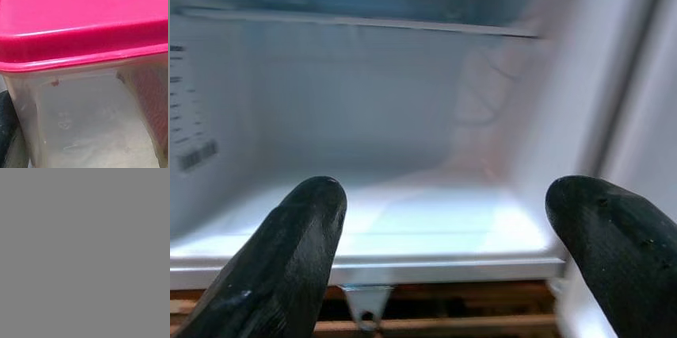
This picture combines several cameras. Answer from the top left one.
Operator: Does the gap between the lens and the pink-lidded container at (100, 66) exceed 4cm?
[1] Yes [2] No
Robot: [1] Yes
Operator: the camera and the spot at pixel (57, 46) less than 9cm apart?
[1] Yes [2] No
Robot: [1] Yes
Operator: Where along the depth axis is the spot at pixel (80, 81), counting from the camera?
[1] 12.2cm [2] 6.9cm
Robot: [2] 6.9cm
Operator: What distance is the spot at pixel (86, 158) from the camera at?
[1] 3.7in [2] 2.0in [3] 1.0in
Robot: [1] 3.7in
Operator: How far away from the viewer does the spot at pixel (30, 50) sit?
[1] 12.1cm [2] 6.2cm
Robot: [2] 6.2cm
